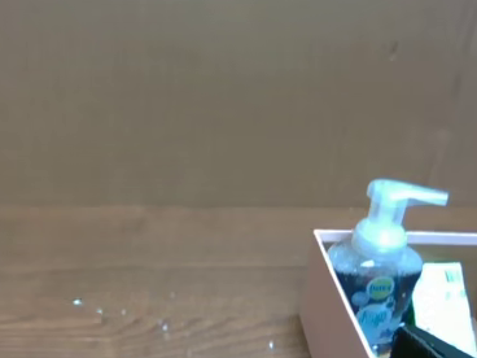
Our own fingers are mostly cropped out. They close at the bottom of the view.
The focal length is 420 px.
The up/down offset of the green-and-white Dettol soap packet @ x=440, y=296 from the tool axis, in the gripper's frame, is 0.181 metres down.
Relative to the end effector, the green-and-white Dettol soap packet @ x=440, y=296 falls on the right.
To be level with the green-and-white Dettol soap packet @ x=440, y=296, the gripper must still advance 0.230 metres.
